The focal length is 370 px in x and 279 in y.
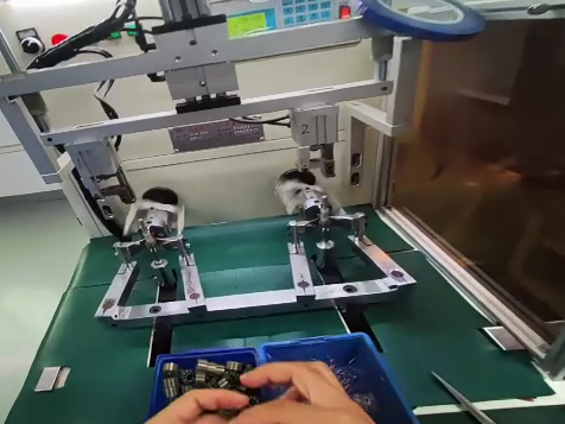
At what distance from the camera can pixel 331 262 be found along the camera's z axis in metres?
0.639

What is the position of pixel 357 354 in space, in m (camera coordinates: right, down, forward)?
(0.079, 0.213, 0.465)

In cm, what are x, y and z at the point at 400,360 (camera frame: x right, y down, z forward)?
(13.0, 22.9, 49.1)

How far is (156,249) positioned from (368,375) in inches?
13.66

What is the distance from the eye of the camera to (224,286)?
0.654 m

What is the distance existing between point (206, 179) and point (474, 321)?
47.7cm

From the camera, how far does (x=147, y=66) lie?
33.9 centimetres

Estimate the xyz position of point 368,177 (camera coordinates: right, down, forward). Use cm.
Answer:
(15.7, -9.0, 76.2)

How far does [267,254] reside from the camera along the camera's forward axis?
694 mm

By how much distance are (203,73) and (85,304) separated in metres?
0.518

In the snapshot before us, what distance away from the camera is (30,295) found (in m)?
1.686

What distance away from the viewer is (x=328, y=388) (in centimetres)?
30.3

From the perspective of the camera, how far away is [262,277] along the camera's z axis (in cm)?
64.0

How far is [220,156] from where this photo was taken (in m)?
0.651

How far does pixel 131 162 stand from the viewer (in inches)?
25.32
